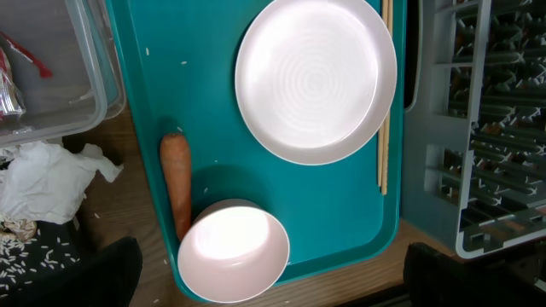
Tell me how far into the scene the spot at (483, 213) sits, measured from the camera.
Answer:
38.2 centimetres
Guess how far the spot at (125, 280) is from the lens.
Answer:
8.6 centimetres
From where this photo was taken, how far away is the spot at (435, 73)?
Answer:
29.3 centimetres
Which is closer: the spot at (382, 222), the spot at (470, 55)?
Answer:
The spot at (470, 55)
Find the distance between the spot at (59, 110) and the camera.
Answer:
26.1 centimetres
